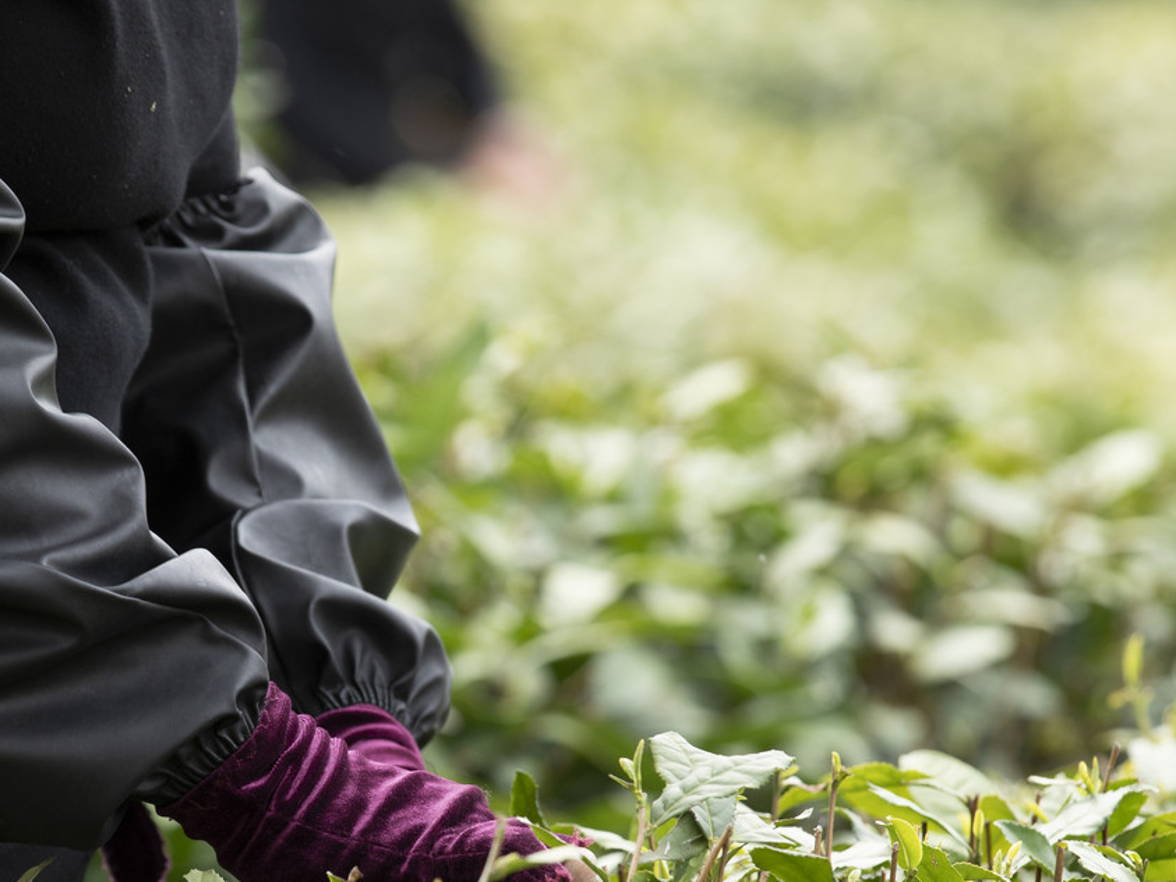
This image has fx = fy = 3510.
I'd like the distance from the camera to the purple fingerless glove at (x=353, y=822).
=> Approximately 4.9 feet.
